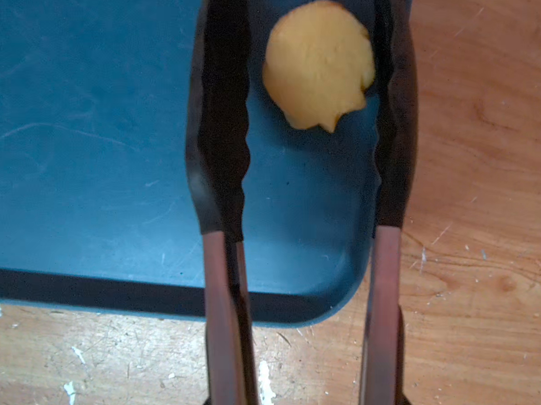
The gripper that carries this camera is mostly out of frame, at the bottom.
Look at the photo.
[request] Is the target, the tray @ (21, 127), left or right of where the fingers are? Format: JSON
[reply] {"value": "left"}
[request] fingers -> the round yellow cookie: lateral, vertical, depth (mm)? Format: JSON Count left and down and forward as positive.
[reply] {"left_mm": -3, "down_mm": -88, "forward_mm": 55}
[request] How far in front of the tool tip does the tray sit along the approach axis, ignoring sideways offset (mm)? Format: JSON
[reply] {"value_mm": 71}
